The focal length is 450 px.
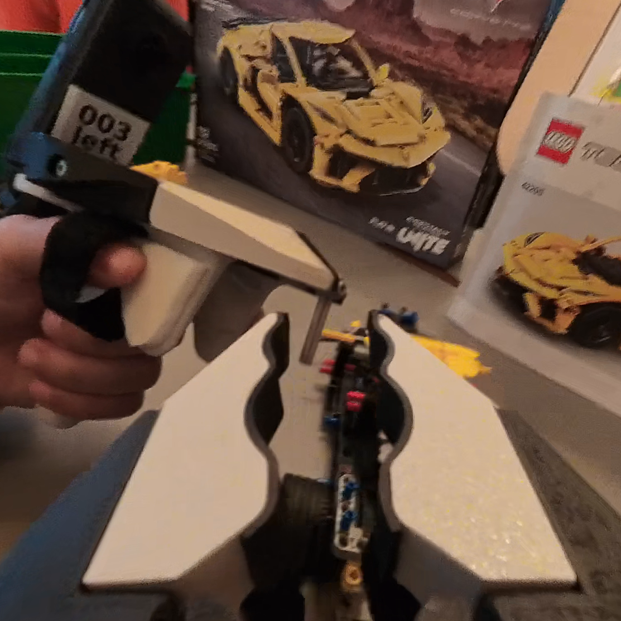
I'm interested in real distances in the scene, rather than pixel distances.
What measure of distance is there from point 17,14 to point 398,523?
0.823 m

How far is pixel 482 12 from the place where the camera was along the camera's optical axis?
40.3 cm

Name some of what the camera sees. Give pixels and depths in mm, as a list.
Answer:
- dark chassis [350,468]: 231 mm
- set box [350,80]: 490 mm

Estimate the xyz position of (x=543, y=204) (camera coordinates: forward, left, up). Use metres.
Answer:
(0.340, -0.177, 0.076)

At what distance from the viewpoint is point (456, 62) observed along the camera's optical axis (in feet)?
1.398

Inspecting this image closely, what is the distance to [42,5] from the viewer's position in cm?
66.1

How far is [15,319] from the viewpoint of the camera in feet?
0.676

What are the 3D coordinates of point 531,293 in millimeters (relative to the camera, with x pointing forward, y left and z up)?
(359, -182, 11)

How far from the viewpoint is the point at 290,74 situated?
529mm

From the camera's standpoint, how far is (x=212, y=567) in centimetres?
6.2

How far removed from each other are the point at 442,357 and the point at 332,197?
333mm

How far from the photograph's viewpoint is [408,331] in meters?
0.360

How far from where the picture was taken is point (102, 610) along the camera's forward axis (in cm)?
5.7
